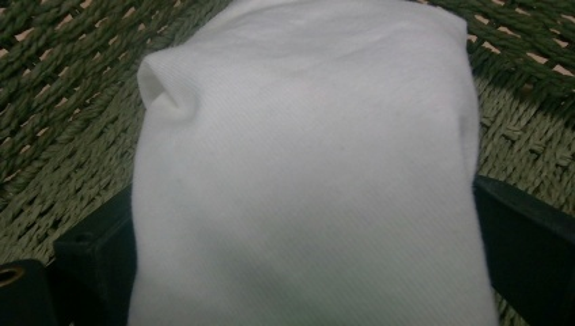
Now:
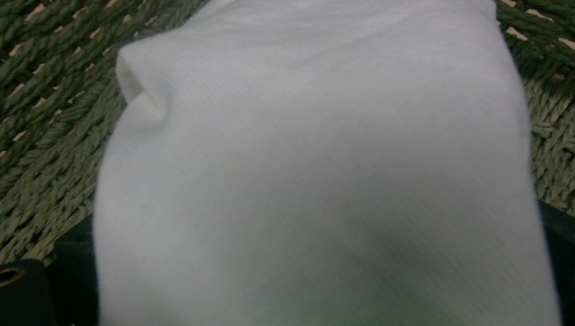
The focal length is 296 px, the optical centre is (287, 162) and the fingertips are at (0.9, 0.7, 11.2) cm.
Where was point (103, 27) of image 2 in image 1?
[121, 35]
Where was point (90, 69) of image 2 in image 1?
[106, 73]
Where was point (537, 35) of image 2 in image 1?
[508, 50]
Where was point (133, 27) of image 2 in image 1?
[147, 35]
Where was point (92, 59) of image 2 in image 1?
[110, 63]
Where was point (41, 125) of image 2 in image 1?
[61, 122]
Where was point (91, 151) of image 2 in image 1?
[106, 146]
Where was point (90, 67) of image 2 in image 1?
[107, 70]
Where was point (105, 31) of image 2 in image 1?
[122, 39]
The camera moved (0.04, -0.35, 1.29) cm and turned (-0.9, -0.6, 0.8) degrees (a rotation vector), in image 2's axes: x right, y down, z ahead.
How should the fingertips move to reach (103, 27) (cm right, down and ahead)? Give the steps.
Same point in image 1: (121, 35)
Lens distortion: small
With the camera's turn undone = (121, 35) rotated by (0.9, 0.6, -0.8) degrees = (122, 33)
Shift in x = 122 − 103 = 19 px
Pixels from centre = 122 − 287 = -165 px
Depth = (focal length × move right − pixels from centre × move ahead) ÷ shift = (296 × 0.04 − (-165) × 1.29) ÷ 19 = (11.84 − (-212.85)) ÷ 19 = 224.69 ÷ 19 = 11.8 cm
Right of the camera = (x − centre x) × depth ÷ focal length = (103 − 287) × 11.8 ÷ 296 = -7.3 cm
Down from the camera = (y − centre y) × depth ÷ focal length = (27 − 162) × 11.8 ÷ 296 = -5.4 cm
From the fingertips = (right, down, depth) − fingertips = (-7.3, -5.4, 11.8) − (0.9, 0.7, 11.2) = (-8.2, -6.1, 0.6) cm
If I closed now, would that point be between the fingertips? no
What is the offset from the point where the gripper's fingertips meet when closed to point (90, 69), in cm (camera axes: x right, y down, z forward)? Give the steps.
Same point in image 1: (106, 73)
Lens distortion: small
With the camera's turn undone = (106, 73) rotated by (0.9, 0.6, -0.8) degrees = (108, 71)
Shift in x = 108 − 90 = 18 px
Pixels from centre = 108 − 287 = -179 px
Depth = (focal length × move right − pixels from centre × move ahead) ÷ shift = (296 × 0.04 − (-179) × 1.29) ÷ 18 = (11.84 − (-230.91)) ÷ 18 = 242.75 ÷ 18 = 13.5 cm
Right of the camera = (x − centre x) × depth ÷ focal length = (90 − 287) × 13.5 ÷ 296 = -9.0 cm
Down from the camera = (y − centre y) × depth ÷ focal length = (69 − 162) × 13.5 ÷ 296 = -4.2 cm
From the fingertips = (right, down, depth) − fingertips = (-9.0, -4.2, 13.5) − (0.9, 0.7, 11.2) = (-9.9, -4.9, 2.3) cm
If I closed now, would that point be between the fingertips? no
